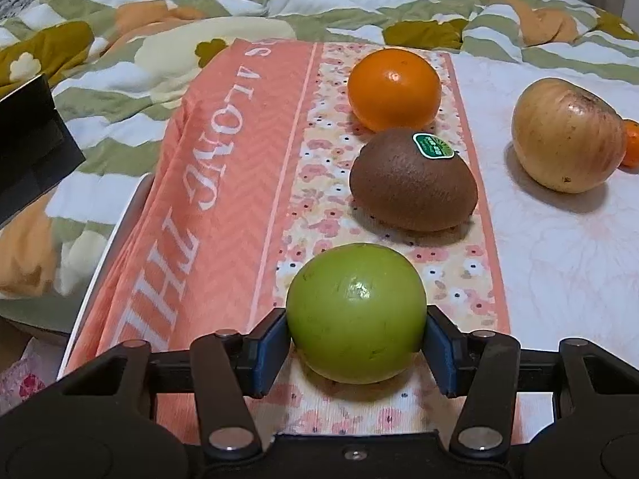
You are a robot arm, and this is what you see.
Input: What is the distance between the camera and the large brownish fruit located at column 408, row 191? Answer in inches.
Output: The camera is 7.6 inches from the large brownish fruit located at column 408, row 191.
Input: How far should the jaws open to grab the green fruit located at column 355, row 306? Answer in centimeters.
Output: 4.6 centimeters or so.
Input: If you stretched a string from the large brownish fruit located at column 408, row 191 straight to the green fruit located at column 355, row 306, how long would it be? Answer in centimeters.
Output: roughly 8.0 centimeters
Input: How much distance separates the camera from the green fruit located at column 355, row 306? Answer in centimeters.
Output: Close to 12.8 centimeters.
